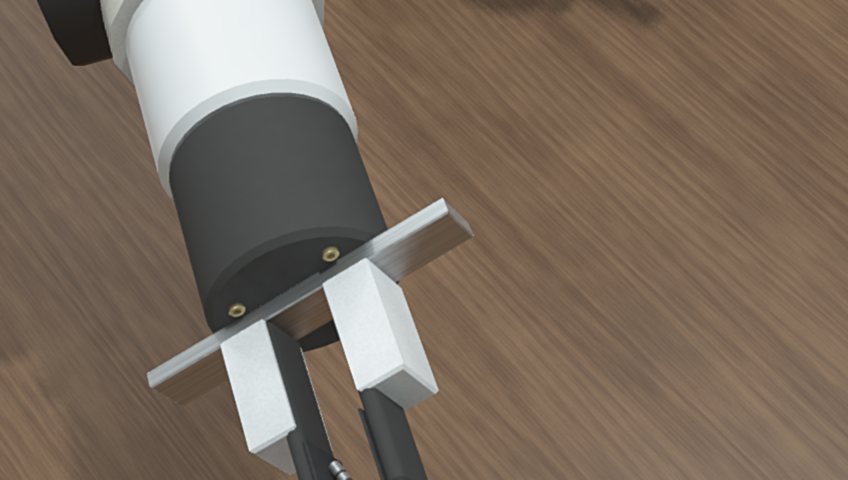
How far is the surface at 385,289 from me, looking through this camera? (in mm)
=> 470 mm
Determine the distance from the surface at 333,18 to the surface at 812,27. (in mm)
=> 245 mm
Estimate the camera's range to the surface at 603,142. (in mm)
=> 778 mm
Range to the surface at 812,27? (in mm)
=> 795 mm
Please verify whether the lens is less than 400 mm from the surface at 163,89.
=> No
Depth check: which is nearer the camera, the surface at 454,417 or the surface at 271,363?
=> The surface at 271,363
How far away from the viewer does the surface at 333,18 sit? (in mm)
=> 842 mm
